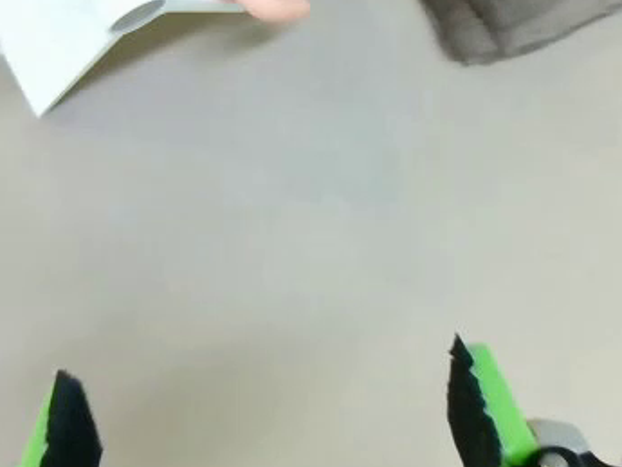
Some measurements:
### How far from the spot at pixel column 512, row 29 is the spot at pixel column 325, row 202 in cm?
14 cm

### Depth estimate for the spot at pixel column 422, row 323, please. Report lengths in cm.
34 cm

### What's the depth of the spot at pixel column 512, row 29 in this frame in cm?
33 cm

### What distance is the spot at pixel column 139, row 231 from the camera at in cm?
30 cm

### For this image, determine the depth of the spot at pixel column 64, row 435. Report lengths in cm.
12 cm

